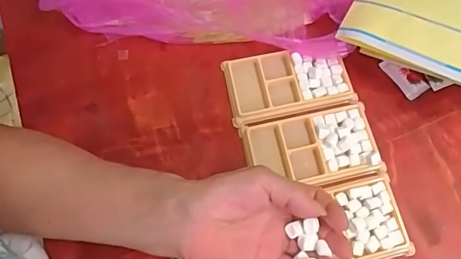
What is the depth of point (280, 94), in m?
0.46
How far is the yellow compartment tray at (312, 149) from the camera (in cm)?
44.1
